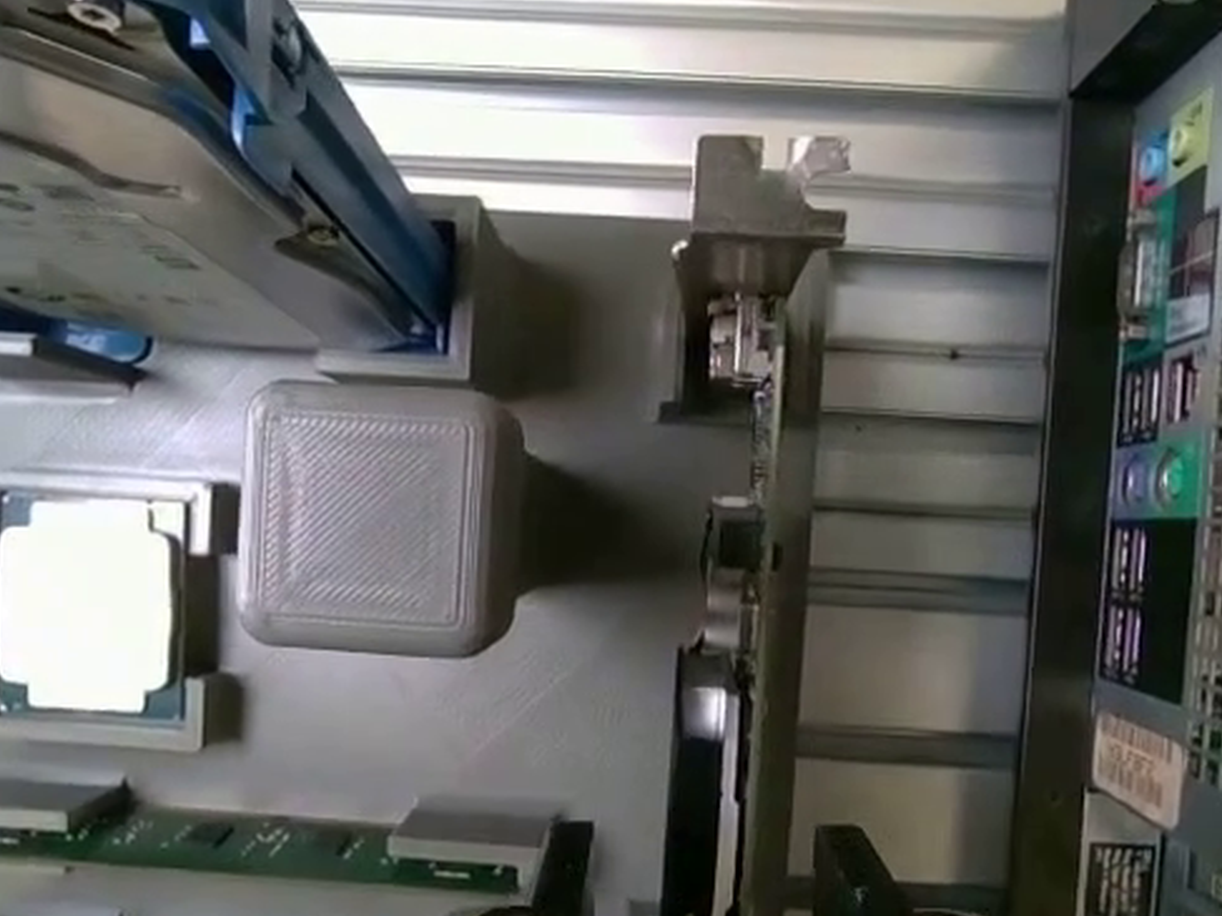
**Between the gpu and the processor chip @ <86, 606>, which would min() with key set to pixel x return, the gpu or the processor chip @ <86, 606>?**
the processor chip

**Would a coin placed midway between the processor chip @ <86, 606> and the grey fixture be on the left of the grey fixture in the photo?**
yes

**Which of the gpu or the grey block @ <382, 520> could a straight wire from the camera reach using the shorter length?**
the grey block

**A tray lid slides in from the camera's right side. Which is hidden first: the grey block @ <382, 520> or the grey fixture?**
the grey fixture

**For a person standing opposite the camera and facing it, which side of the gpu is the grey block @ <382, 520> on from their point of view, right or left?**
right

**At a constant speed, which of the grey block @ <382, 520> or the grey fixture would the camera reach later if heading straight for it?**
the grey fixture

